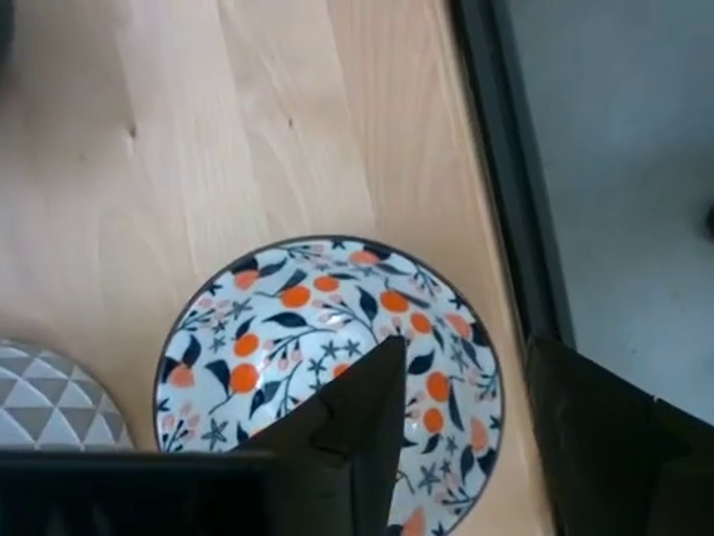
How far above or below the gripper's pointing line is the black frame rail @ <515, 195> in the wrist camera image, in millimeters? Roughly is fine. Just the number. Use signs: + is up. +13
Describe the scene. A round white dish with orange fruit, dark leaves and a dark rim sits on a light wooden surface, with part of a grey, triangle-patterned object to its left. A black rail runs along the right edge of the wood, with a grey surface beyond it. Dark gripper fingers reach in from the bottom of the view, one of them over the dish.
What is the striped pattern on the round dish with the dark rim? It's not striped; it has fruit and leaves.
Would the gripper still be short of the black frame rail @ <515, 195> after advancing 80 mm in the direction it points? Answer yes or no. yes
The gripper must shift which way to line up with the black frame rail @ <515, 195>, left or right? right
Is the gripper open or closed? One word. Open
